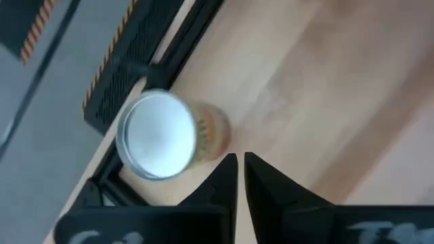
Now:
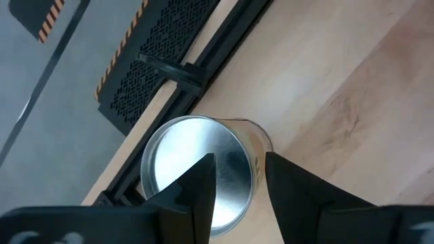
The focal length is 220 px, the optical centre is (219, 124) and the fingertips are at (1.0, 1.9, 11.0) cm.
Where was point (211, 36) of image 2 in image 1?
[171, 40]
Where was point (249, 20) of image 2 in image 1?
[201, 23]
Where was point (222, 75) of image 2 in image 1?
[183, 72]
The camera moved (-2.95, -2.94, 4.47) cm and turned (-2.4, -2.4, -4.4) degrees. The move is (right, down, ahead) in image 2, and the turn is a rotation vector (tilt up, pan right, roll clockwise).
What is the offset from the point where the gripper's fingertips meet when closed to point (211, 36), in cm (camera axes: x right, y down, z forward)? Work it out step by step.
In image 1: (171, 40)
Lens distortion: small
Corrected for the turn = (171, 40) rotated by (2.4, 2.4, 4.4) degrees = (187, 27)
Shift in x = 187 − 211 = -24 px
Pixels from centre = 187 − 219 = -32 px
Depth = (focal length × move right − pixels from centre × move ahead) ÷ shift = (220 × (-2.95) − (-32) × 4.47) ÷ (-24) = (-649 − (-143.04)) ÷ (-24) = -505.96 ÷ (-24) = 21.1 cm
Right of the camera = (x − centre x) × depth ÷ focal length = (211 − 219) × 21.1 ÷ 220 = -0.8 cm
Down from the camera = (y − centre y) × depth ÷ focal length = (36 − 124) × 21.1 ÷ 220 = -8.4 cm
Offset = (right, down, depth) − fingertips = (-0.8, -8.4, 21.1) − (1.0, 1.9, 11.0) = (-1.8, -10.3, 10.1) cm
Between the fingers? no
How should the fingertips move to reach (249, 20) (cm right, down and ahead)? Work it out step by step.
In image 1: (201, 23)
Lens distortion: small
Corrected for the turn = (201, 23) rotated by (2.4, 2.4, 4.4) degrees = (218, 11)
Shift in x = 218 − 249 = -31 px
Pixels from centre = 218 − 219 = -1 px
Depth = (focal length × move right − pixels from centre × move ahead) ÷ shift = (220 × (-2.95) − (-1) × 4.47) ÷ (-31) = (-649 − (-4.47)) ÷ (-31) = -644.53 ÷ (-31) = 20.8 cm
Right of the camera = (x − centre x) × depth ÷ focal length = (249 − 219) × 20.8 ÷ 220 = 2.8 cm
Down from the camera = (y − centre y) × depth ÷ focal length = (20 − 124) × 20.8 ÷ 220 = -9.8 cm
Offset = (right, down, depth) − fingertips = (2.8, -9.8, 20.8) − (1.0, 1.9, 11.0) = (1.8, -11.7, 9.8) cm
Between the fingers? no
